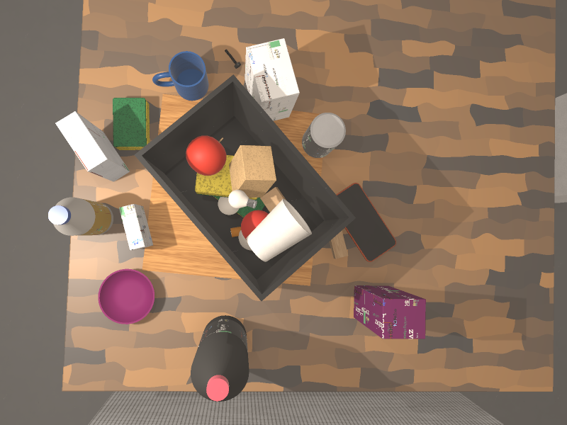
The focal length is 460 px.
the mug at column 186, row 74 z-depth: 0.937m
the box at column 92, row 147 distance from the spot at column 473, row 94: 0.781m
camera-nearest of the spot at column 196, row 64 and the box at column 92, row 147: The box at column 92, row 147
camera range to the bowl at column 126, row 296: 0.910m
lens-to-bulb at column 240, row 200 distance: 0.763m
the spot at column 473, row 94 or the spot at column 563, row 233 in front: The spot at column 473, row 94
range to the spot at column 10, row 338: 1.771m
